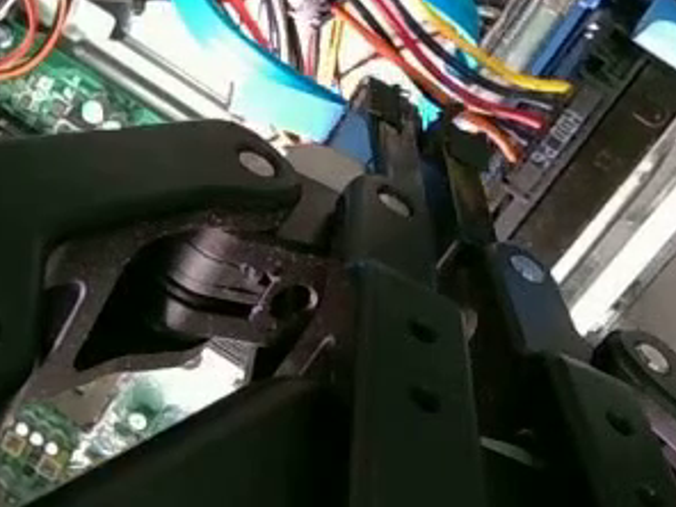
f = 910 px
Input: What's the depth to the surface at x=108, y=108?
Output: 334 millimeters.
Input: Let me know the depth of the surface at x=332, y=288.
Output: 105 millimeters.
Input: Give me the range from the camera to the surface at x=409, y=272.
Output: 111 millimeters.
